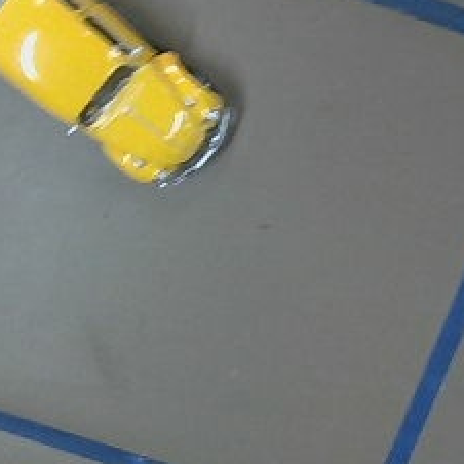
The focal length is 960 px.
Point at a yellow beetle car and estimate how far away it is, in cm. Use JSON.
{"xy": [17, 5], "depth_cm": 35.3}
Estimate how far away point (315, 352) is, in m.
0.427
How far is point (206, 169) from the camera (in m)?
0.408
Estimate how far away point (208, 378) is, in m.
0.432
